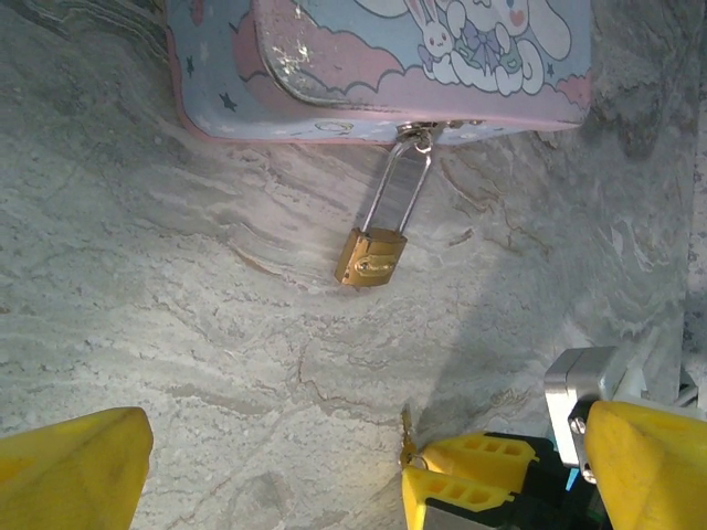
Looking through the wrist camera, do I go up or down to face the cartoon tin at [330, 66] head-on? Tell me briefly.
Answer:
Up, in its own frame.
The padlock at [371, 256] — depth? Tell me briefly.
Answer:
Roughly 7.9 inches from the viewpoint.
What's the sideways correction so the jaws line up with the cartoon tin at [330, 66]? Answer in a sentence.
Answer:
I'd say 0.3 inches left.
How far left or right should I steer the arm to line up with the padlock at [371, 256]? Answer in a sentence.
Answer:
It's 0.2 inches right.
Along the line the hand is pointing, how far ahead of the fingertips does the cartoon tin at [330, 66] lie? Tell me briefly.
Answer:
2.3 inches more.
